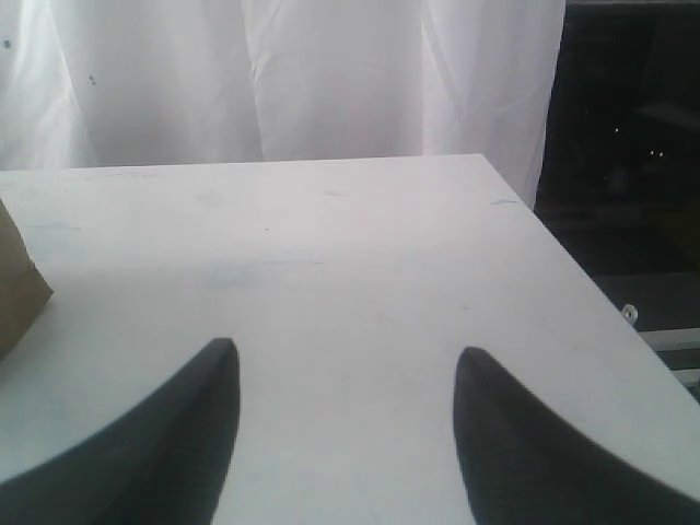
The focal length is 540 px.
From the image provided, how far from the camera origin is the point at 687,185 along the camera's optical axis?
5.069ft

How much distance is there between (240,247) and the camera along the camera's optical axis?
1.768ft

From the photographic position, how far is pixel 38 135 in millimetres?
764

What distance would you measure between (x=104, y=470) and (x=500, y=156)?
0.861 meters

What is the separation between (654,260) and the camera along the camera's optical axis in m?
1.505

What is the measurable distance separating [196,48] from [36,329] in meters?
0.449

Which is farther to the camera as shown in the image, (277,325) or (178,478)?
(277,325)

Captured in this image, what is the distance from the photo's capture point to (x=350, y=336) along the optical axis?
411 mm

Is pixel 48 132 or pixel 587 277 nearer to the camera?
pixel 587 277

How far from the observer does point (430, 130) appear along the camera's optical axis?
0.839 metres

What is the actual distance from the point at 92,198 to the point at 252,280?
29.2 cm

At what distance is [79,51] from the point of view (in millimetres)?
718

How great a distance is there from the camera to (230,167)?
0.731 m

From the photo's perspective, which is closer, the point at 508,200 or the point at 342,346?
the point at 342,346

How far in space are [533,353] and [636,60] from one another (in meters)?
1.286

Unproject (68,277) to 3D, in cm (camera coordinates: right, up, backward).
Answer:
(-25.7, -3.6, -49.9)

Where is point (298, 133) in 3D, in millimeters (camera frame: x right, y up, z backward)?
(-77, 157, -812)
